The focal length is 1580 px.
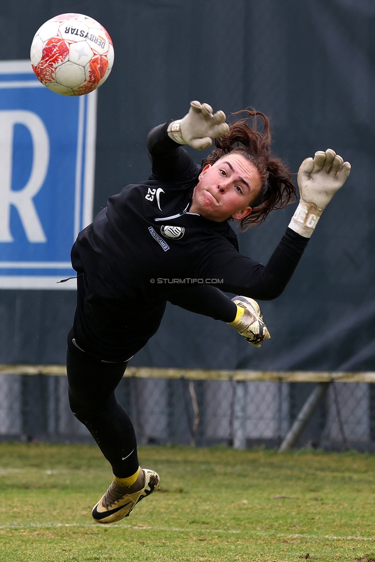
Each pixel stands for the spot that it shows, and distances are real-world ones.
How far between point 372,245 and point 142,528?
17.7ft

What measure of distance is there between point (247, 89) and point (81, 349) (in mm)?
7111

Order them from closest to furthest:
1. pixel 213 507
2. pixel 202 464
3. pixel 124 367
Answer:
pixel 124 367 → pixel 213 507 → pixel 202 464

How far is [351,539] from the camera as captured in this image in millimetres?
8797

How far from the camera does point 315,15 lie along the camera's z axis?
14570 millimetres

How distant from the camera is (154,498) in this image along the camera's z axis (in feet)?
37.9

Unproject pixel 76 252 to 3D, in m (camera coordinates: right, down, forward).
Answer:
(-0.57, -0.15, 8.11)

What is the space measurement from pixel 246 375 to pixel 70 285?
198 centimetres

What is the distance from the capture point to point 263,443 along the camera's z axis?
15.4m

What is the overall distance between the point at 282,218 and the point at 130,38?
8.02 feet

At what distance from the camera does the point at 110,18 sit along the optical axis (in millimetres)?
15445

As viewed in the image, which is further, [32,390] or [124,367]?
[32,390]

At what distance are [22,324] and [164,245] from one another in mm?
8309

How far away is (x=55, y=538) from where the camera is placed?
896 cm

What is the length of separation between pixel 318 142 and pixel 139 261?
7375 mm

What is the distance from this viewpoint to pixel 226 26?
14.9 meters

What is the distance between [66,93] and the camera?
872 cm

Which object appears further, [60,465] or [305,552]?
[60,465]

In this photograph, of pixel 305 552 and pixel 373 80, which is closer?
pixel 305 552

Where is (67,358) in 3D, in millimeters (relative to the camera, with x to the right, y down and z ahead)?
(-645, 416, 8500)

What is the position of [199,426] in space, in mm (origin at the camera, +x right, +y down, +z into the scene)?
(122, 1428, 15531)

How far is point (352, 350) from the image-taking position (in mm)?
14086

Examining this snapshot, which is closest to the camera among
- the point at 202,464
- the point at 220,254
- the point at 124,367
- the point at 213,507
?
the point at 220,254
